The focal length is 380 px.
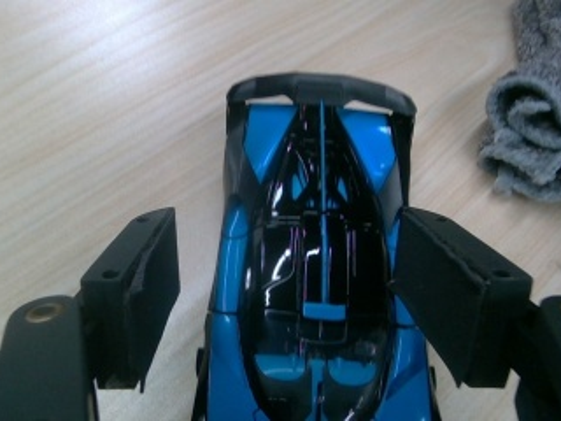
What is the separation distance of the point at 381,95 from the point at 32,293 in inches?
5.70

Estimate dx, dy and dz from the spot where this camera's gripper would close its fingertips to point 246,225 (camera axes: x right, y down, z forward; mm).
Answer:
(-12, -3, 9)

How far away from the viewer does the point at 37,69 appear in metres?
0.176

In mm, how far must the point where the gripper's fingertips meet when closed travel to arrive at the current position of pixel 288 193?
17

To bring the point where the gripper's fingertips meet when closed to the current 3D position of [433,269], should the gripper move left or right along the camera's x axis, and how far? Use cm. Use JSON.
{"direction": "right", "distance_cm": 3.1}

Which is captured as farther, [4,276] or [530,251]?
[530,251]

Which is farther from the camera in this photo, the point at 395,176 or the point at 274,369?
the point at 395,176

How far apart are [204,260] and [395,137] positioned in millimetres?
81

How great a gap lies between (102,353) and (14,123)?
144mm

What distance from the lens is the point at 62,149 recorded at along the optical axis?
15.7cm

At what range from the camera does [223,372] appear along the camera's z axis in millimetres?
102

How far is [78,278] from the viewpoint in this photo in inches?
5.25

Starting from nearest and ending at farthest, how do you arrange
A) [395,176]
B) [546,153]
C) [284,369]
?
[284,369]
[395,176]
[546,153]

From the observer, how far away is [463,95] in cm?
19.3

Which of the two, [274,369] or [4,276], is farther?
[4,276]

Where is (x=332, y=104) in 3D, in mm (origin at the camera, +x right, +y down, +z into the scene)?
(18, -38, 138)

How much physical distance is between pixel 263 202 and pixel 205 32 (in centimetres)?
12.2

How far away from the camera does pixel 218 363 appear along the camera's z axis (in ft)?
0.335

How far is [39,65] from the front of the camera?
0.581ft

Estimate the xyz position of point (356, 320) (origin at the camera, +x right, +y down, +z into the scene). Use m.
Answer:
(0.022, 0.032, 0.112)

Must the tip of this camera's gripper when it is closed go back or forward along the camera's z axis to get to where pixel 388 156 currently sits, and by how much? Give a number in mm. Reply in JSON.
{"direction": "forward", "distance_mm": 19}

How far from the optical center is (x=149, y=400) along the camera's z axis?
0.119 metres

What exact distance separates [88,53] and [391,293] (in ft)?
0.592

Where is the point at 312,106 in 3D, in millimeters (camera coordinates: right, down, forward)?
(11, -37, 138)

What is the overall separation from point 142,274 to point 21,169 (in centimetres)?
11.7

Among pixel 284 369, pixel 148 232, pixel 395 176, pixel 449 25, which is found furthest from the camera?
pixel 449 25

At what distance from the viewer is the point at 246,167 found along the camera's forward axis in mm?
129
